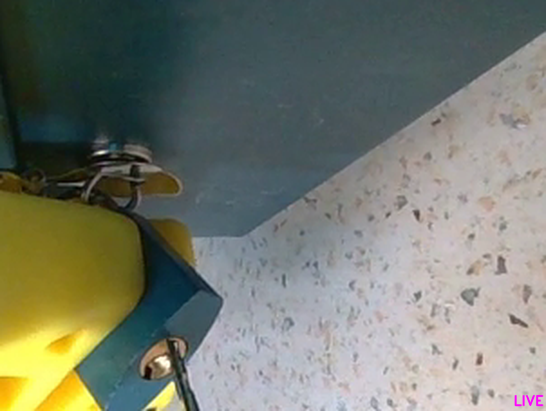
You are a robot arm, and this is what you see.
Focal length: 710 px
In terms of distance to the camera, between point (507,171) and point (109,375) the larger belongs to point (507,171).
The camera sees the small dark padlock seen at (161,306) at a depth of one hundred two millimetres.
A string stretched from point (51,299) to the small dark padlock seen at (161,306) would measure sixteen millimetres.
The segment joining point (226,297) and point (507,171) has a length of one hundred twenty-six millimetres.
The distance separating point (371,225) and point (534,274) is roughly forty-seven millimetres.
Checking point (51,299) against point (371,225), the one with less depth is point (51,299).
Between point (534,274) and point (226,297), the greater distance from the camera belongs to point (226,297).
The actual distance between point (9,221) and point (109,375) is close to twenty-seven millimetres.
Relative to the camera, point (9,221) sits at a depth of one hundred one millimetres.
